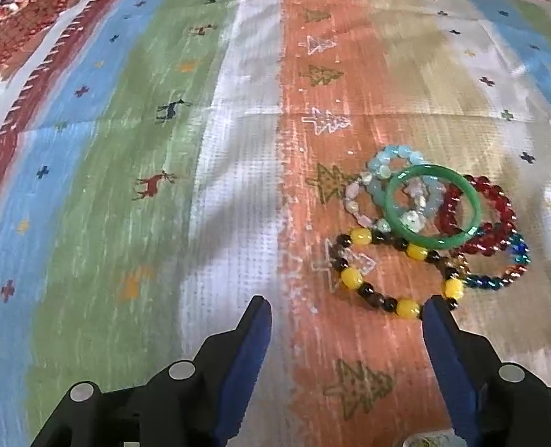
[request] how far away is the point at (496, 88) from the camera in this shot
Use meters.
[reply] 0.319m.
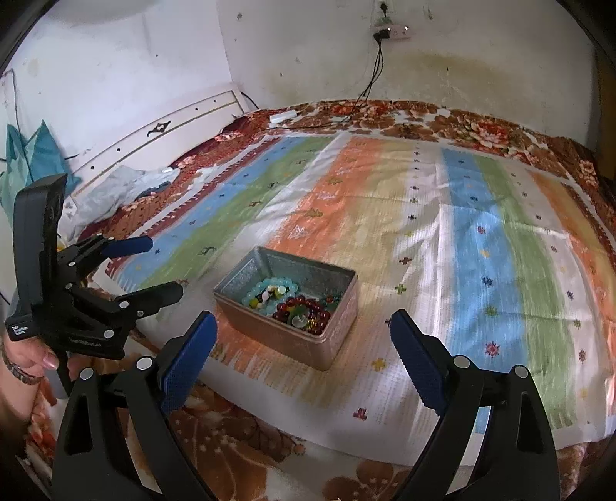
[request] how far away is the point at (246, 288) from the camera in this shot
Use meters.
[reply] 0.302m.
